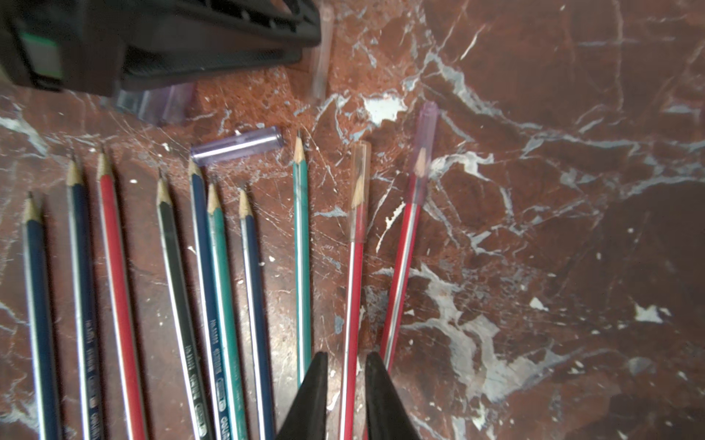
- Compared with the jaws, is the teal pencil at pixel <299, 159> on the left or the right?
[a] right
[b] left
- b
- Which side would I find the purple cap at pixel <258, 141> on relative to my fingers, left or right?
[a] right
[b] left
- b
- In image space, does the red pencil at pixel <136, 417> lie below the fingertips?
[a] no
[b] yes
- b
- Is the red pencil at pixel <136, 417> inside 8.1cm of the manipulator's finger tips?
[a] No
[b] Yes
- a
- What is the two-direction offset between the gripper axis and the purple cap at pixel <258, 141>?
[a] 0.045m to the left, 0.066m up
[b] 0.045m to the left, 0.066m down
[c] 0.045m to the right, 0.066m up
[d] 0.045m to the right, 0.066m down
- a
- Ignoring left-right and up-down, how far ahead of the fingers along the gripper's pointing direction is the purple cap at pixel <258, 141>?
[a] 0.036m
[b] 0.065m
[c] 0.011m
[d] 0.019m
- b
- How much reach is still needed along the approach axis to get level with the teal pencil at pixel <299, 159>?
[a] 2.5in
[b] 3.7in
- a
